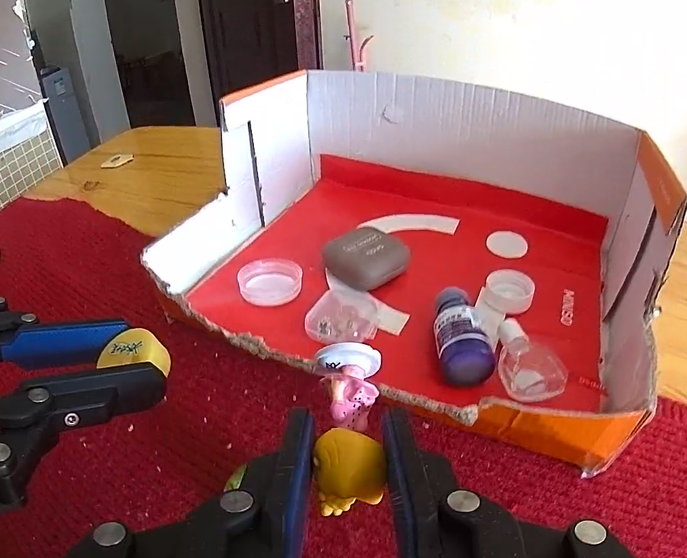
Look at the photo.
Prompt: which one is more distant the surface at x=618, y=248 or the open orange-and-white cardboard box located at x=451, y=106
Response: the open orange-and-white cardboard box located at x=451, y=106

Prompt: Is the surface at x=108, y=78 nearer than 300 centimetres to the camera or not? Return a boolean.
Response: true

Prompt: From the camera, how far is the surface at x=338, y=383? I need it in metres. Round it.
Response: 0.12 metres

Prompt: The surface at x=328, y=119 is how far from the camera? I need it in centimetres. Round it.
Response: 35 centimetres

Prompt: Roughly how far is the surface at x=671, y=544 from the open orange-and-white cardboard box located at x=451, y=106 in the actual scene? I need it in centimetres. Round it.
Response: 33 centimetres

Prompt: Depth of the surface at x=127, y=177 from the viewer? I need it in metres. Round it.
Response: 0.47 metres

